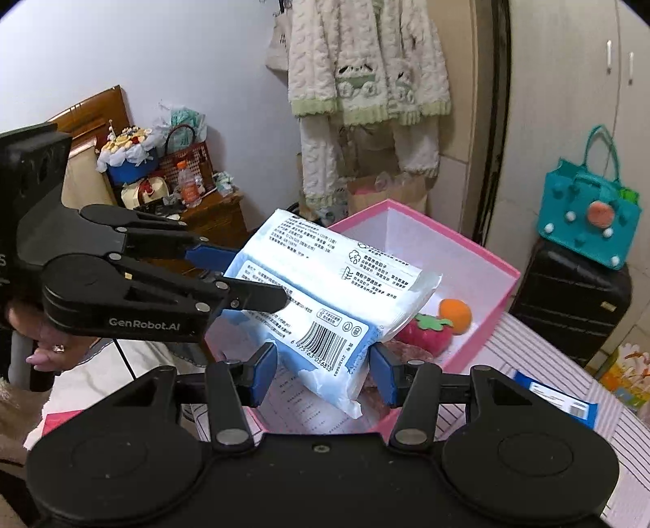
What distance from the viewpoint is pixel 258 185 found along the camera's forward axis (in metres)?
1.481

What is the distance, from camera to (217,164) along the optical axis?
1293 mm

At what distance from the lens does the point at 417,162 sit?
1.107 m

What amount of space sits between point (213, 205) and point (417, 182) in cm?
77.9

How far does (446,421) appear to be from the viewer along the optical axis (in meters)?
0.275

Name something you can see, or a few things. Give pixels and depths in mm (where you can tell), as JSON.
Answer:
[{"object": "red strawberry plush", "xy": [427, 334], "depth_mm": 317}, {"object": "orange plush", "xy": [456, 310], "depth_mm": 339}, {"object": "blue packet", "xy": [557, 401]}, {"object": "black suitcase", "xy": [569, 300], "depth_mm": 637}, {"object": "pink box", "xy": [471, 247], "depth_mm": 313}, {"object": "striped table", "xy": [617, 449]}]

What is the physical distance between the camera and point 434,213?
1304 millimetres

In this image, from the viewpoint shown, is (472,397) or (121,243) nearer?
(472,397)

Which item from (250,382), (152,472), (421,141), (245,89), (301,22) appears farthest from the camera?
(245,89)

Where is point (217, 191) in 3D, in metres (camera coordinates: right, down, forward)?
(-0.392, -0.341, 1.068)

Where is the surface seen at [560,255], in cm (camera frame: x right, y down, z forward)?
(65.2, -7.1, 63.0)

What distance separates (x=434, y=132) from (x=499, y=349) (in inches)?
39.03

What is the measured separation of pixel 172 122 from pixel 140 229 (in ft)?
3.589

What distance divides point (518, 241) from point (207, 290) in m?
1.095

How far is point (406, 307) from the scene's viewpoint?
0.507 ft

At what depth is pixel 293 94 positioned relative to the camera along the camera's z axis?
728 millimetres

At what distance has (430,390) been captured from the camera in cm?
7.7

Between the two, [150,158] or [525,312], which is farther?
[150,158]
